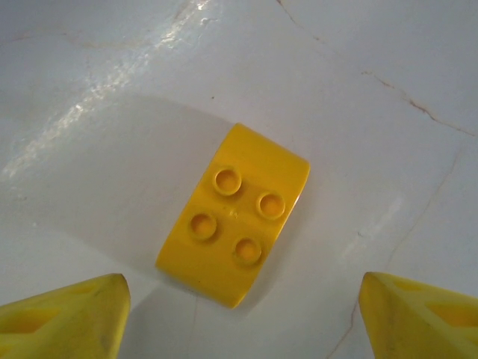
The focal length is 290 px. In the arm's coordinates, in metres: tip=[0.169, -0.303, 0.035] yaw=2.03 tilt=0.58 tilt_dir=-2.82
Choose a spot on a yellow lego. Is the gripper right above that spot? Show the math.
Yellow lego: pixel (216, 248)
Going straight down, the gripper lands at: (243, 287)
Gap right in the picture ≈ -0.009 m
Gap up in the picture ≈ 0.012 m
Picture right, in the arm's axes = (cos(yaw), sin(yaw)) = (cos(2.03), sin(2.03)) = (-0.443, 0.896)
Picture up, in the arm's axes = (-sin(yaw), cos(yaw)) = (-0.896, -0.443)
Move = gap right · picture right + gap up · picture up = -0.009 · (-0.443, 0.896) + 0.012 · (-0.896, -0.443) = (-0.007, -0.013) m
Goal = tip + move = (0.169, -0.303) + (-0.007, -0.013) = (0.162, -0.316) m
Length of the move = √((-0.007)² + (-0.013)²) = 0.015 m
Lined up (within 0.02 m)? 0.015 < 0.02, so yes
